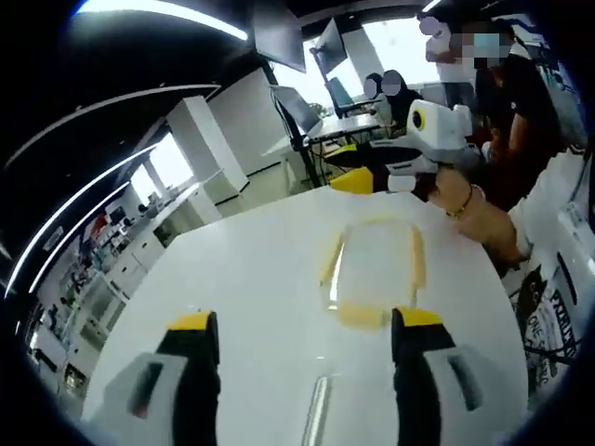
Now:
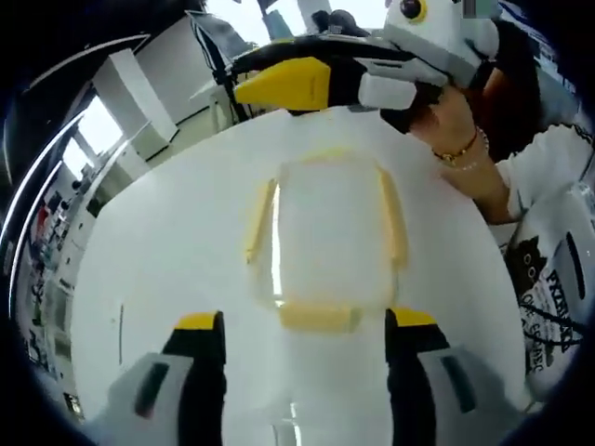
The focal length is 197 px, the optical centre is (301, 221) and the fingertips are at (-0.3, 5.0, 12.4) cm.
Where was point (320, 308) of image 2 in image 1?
[361, 311]
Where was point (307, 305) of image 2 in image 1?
[352, 309]
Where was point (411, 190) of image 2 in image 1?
[435, 240]
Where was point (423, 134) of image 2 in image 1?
[437, 201]
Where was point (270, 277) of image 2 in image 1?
[329, 290]
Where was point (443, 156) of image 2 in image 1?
[451, 214]
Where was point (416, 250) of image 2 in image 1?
[430, 278]
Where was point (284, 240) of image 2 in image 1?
[345, 271]
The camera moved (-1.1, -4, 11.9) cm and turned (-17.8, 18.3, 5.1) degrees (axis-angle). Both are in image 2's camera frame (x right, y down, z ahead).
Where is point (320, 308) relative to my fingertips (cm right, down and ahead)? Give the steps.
Match in image 1: (361, 311)
Lens distortion: too large to triangulate
Estimated depth ~ 16.2 cm
Right of the camera ~ 1.6 cm
Down from the camera ~ 7.7 cm
From the fingertips = (right, down, depth) - fingertips = (1.6, 7.7, 16.2) - (-0.3, 5.0, 12.4) = (1.9, 2.7, 3.8) cm
Would closing now pinch that exact spot? no
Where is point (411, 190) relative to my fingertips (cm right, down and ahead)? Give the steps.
Match in image 1: (435, 240)
Lens distortion: too large to triangulate
Estimated depth ~ 20.5 cm
Right of the camera ~ 13.0 cm
Down from the camera ~ -3.8 cm
From the fingertips = (right, down, depth) - fingertips = (13.0, -3.8, 20.5) - (-0.3, 5.0, 12.4) = (13.3, -8.8, 8.1) cm
Would closing now pinch that exact spot? no
